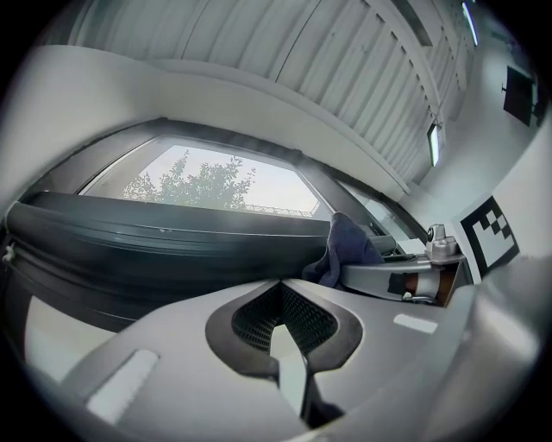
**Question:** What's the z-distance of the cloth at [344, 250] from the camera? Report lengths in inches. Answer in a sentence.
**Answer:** The estimated depth of the cloth at [344, 250] from the camera is 5.6 in.

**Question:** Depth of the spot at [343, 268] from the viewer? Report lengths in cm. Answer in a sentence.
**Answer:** The distance between the lens and the spot at [343, 268] is 14.0 cm.

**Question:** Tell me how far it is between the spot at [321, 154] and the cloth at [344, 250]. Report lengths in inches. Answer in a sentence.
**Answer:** Between the spot at [321, 154] and the cloth at [344, 250], the distance is 42.1 in.

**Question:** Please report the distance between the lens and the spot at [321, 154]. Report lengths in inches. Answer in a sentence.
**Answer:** Looking through the camera, the spot at [321, 154] is about 39.4 in away.

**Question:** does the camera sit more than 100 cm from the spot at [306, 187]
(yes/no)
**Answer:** no

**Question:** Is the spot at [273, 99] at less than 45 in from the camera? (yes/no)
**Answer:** yes

